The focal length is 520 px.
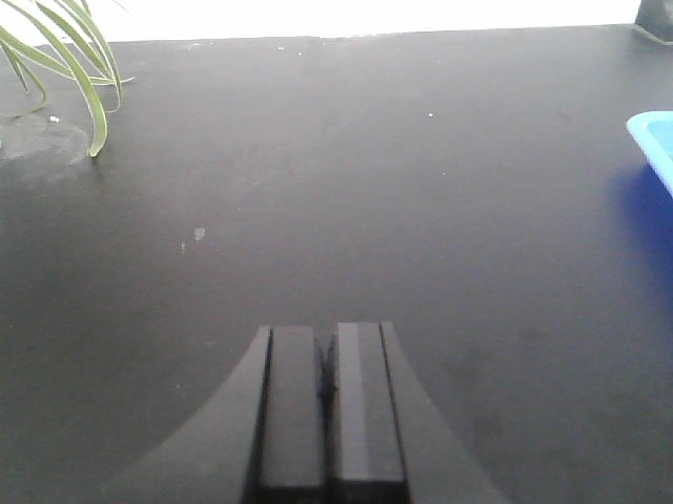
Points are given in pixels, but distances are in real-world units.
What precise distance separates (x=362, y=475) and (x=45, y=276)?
0.333m

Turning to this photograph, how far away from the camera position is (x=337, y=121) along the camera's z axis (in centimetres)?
52.1

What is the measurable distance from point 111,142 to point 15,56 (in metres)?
0.176

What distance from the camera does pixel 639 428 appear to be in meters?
0.239

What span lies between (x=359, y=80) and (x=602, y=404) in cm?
45.0

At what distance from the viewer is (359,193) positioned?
412mm

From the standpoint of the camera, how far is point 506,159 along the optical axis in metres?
0.445

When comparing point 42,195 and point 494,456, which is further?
point 42,195

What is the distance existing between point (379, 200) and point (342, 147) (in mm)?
94

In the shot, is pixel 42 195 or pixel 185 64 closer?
pixel 42 195

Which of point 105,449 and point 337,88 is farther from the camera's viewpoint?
point 337,88

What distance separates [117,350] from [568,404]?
0.236 meters

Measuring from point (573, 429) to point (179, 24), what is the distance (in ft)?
2.393

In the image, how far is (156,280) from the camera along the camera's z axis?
1.113 feet

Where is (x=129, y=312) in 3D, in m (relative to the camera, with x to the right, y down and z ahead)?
(-0.119, 0.050, 0.317)

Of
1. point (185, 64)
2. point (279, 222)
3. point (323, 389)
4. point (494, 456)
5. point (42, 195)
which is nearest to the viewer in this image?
point (323, 389)

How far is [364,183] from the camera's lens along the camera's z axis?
42.5 centimetres

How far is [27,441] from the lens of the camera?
0.817ft

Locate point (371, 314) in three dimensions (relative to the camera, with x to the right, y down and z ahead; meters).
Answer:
(0.027, 0.050, 0.305)

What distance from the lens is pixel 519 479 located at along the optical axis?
22.3 centimetres

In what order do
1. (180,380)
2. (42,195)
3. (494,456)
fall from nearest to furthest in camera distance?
(494,456) < (180,380) < (42,195)

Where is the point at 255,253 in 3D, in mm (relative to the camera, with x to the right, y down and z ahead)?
(-49, 17, 358)

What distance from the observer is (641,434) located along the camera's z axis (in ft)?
0.779
